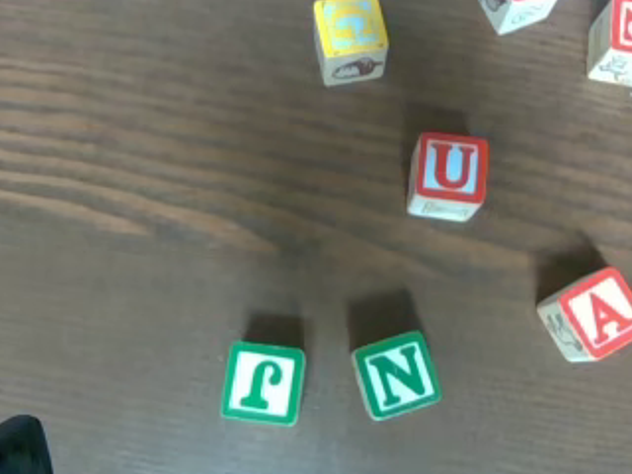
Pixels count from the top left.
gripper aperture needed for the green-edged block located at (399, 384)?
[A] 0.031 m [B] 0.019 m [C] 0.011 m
[A] 0.031 m
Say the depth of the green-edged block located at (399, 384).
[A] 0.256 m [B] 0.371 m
[A] 0.256 m
